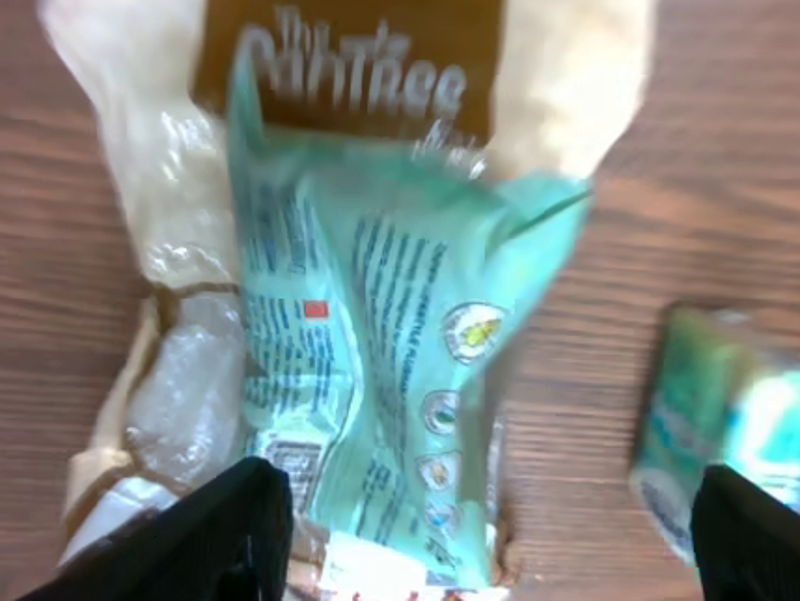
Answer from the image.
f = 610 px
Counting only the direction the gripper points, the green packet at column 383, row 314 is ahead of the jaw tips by 3.0 centimeters.
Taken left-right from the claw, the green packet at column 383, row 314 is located 1.9 centimeters left.
